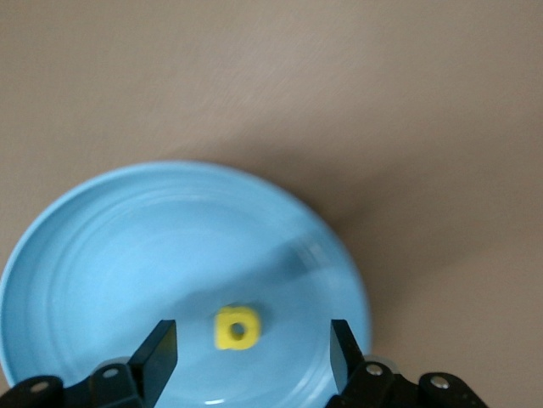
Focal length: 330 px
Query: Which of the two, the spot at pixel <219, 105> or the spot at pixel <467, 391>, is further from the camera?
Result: spot at pixel <219, 105>
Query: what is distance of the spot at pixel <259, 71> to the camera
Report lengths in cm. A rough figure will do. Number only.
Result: 17
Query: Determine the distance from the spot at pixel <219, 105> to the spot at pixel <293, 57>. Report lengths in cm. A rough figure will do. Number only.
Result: 5
